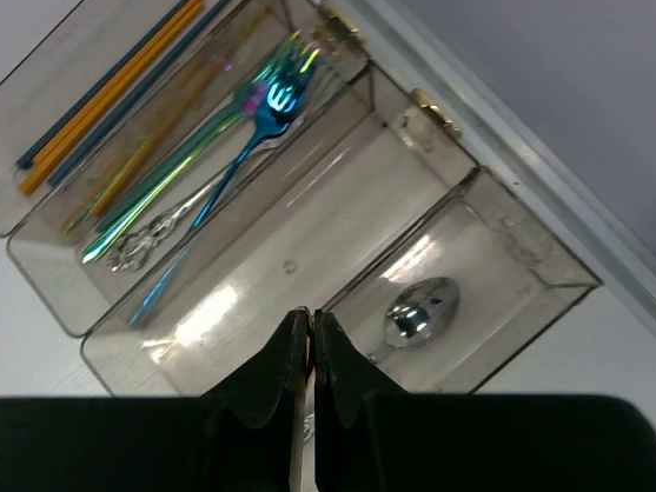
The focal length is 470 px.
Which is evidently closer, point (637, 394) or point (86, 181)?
point (637, 394)

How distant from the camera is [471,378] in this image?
0.878 feet

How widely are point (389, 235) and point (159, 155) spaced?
0.17 m

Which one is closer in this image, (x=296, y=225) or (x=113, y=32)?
(x=296, y=225)

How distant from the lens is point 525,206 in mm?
228

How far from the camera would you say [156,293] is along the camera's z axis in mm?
308

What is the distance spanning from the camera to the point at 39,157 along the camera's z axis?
32.8 centimetres

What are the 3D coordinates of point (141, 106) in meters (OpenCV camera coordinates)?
(-0.133, -0.100, 0.327)

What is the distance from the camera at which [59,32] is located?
343mm

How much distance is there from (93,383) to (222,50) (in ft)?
0.81

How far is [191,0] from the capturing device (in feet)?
1.08

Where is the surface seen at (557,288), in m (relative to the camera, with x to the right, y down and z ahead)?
(0.130, 0.024, 0.266)

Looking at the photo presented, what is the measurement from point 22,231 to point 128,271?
84 millimetres

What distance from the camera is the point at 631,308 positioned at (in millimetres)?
283

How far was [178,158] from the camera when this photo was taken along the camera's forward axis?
0.32 m

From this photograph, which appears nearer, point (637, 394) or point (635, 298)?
point (637, 394)

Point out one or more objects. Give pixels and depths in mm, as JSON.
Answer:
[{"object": "trays", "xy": [537, 230], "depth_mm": 231}, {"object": "silver spoon", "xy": [422, 306], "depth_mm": 262}]
